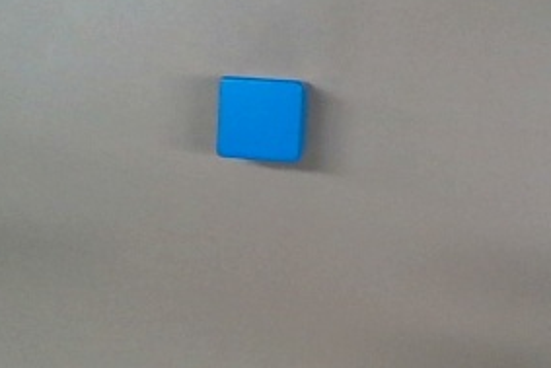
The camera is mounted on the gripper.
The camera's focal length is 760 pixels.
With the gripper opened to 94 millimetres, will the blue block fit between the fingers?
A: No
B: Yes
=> B
